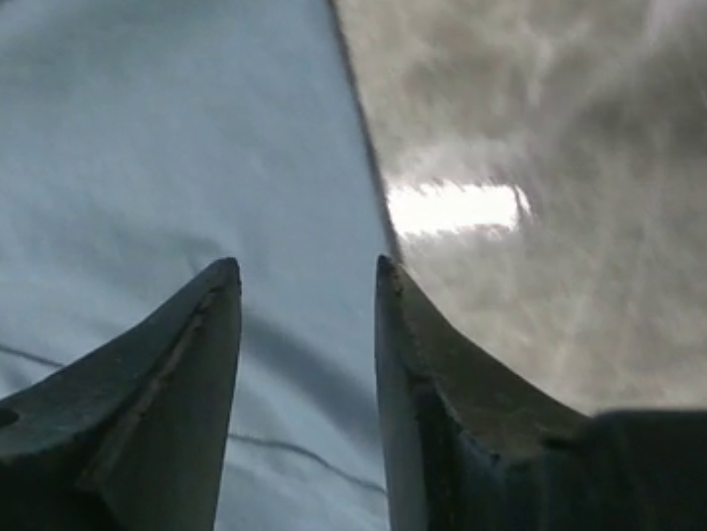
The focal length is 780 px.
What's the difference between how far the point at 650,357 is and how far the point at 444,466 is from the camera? about 12.4 centimeters
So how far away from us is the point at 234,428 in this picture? about 25.3 centimeters
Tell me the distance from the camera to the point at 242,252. about 21.7 centimeters
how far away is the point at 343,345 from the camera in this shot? about 22.0 centimeters
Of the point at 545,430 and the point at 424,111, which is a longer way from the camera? the point at 424,111
